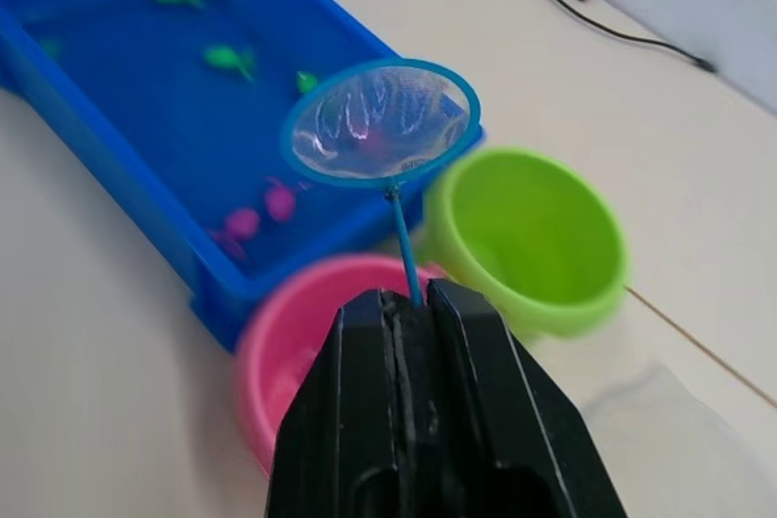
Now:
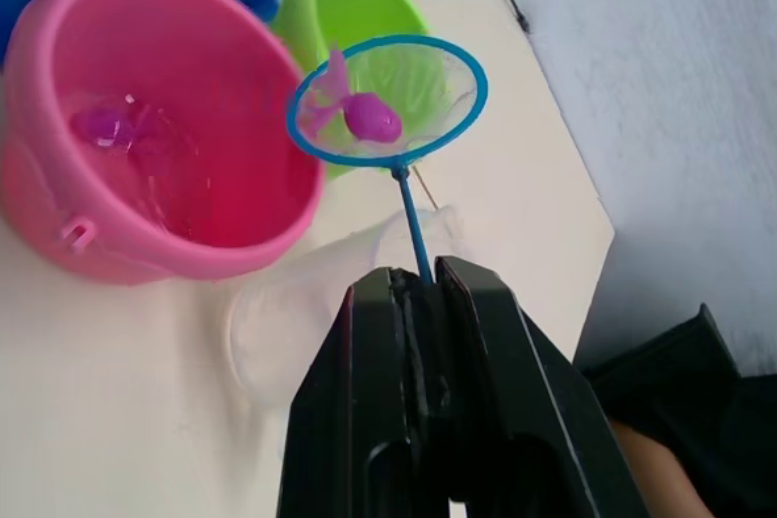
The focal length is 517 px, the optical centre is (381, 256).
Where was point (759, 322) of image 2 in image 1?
out of view
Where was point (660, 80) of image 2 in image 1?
[742, 94]
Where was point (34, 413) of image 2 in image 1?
out of view
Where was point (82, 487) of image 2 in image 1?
out of view
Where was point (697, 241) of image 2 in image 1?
out of view
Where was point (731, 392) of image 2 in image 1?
out of view
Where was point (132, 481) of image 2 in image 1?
out of view
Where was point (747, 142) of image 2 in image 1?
out of view
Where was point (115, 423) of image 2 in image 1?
out of view
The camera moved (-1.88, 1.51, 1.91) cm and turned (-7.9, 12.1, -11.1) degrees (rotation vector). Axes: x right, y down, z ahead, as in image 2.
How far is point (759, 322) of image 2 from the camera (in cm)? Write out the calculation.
Match in image 1: out of view, so can't triangulate
Depth ~ 79.6 cm
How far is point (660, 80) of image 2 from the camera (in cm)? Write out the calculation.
Match in image 1: (742, 94)
Lens distortion: small
Corrected for the turn = (742, 94) rotated by (7.9, -12.1, 11.1) degrees = (638, 95)
Shift in x = 638 - 660 = -22 px
Pixels from centre = 638 - 381 = 257 px
Depth = (focal length * move right - pixels from centre * move ahead) / shift = (517 * (-1.88) - 257 * 1.91) / (-22) = (-971.96 - 490.87) / (-22) = -1462.83 / (-22) = 66.5 cm
